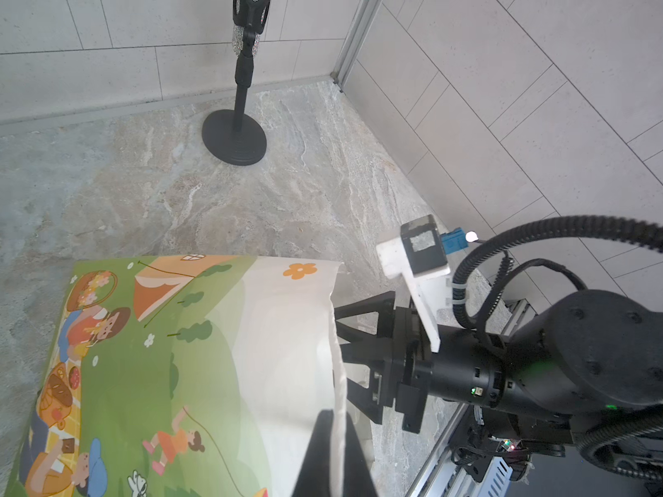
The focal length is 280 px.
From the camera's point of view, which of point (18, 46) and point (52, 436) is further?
point (18, 46)

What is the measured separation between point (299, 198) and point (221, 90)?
0.26 metres

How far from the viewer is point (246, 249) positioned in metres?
0.44

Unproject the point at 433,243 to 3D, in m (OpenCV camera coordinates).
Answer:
(0.074, -0.003, 0.202)

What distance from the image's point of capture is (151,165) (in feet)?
1.42

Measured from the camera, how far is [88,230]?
1.187ft

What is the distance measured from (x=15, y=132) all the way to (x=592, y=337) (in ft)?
2.11

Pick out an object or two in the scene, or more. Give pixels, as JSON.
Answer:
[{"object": "bag", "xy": [186, 344]}]

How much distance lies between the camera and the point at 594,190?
518 millimetres

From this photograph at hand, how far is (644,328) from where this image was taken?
0.15 metres

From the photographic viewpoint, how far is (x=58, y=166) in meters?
0.38

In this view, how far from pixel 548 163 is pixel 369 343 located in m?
0.55

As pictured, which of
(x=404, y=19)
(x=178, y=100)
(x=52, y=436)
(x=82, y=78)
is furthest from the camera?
(x=404, y=19)

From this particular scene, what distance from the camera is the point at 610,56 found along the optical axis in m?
0.45

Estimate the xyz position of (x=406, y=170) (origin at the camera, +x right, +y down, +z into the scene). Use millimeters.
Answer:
(201, -195, 757)

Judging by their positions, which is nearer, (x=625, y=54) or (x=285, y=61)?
(x=625, y=54)

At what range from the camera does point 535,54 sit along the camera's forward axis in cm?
50.0

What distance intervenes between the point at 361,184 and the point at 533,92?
1.147 ft
